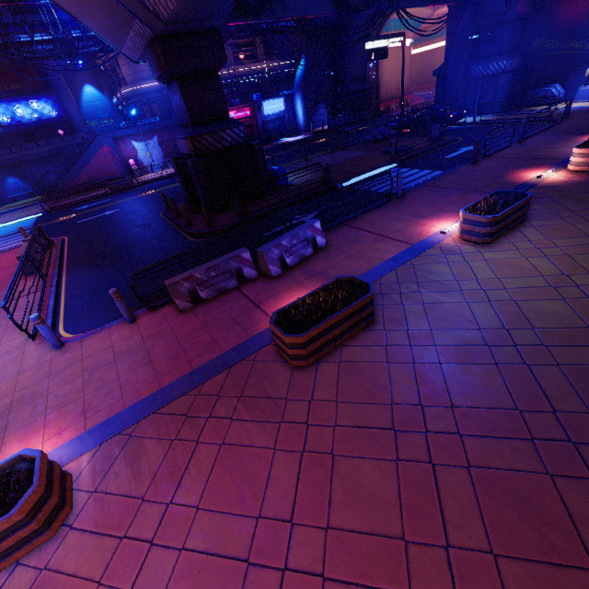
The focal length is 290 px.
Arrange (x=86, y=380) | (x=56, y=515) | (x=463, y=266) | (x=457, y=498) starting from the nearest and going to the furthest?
(x=457, y=498) → (x=56, y=515) → (x=86, y=380) → (x=463, y=266)

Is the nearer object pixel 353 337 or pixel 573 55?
pixel 353 337

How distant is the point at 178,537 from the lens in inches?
148

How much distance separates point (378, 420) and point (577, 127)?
22.5m

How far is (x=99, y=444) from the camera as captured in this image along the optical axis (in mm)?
5098

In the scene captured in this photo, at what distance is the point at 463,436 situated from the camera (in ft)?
13.6

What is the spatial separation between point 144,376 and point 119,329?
8.07 ft

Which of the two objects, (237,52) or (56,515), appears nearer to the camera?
(56,515)

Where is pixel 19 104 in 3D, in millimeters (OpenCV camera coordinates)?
(-32765, -22667, 35125)

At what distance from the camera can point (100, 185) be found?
32.0 meters

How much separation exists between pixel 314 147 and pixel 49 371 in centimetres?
2860

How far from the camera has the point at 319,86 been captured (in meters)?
39.9

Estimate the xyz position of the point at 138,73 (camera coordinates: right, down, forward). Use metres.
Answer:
(-18.74, -26.59, 35.38)

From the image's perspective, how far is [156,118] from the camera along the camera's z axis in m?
33.2

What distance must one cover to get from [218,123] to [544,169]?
14880 mm

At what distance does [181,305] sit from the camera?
26.3ft

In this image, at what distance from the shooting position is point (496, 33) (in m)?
23.7

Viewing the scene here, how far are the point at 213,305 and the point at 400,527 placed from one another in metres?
6.35

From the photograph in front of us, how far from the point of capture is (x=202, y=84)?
1407 centimetres

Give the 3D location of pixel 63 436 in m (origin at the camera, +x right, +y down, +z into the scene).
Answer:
(-4.24, 2.60, 5.39)

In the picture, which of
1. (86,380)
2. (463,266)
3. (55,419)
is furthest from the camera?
(463,266)

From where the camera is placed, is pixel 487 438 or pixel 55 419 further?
pixel 55 419

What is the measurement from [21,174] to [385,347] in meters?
44.5
